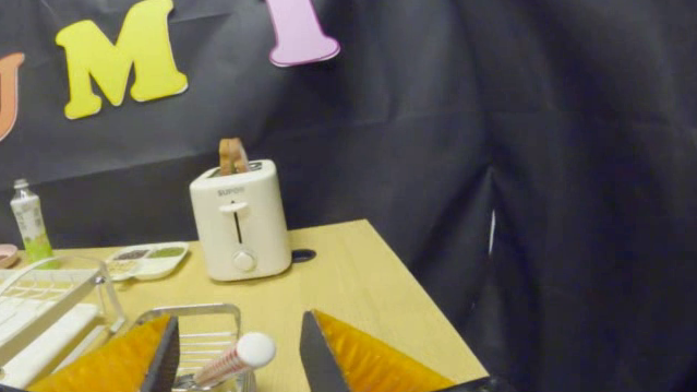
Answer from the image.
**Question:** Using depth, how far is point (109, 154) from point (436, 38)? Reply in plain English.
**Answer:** Estimated: 852 mm.

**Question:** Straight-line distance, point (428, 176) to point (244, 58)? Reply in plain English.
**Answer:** Looks like 518 mm.

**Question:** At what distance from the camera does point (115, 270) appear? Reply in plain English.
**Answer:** 468 mm from the camera.

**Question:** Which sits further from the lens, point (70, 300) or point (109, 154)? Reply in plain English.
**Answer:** Point (109, 154) is the farther one.

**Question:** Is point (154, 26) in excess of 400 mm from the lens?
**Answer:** Yes.

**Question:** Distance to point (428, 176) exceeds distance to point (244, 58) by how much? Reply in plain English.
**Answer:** About 121 mm further away.

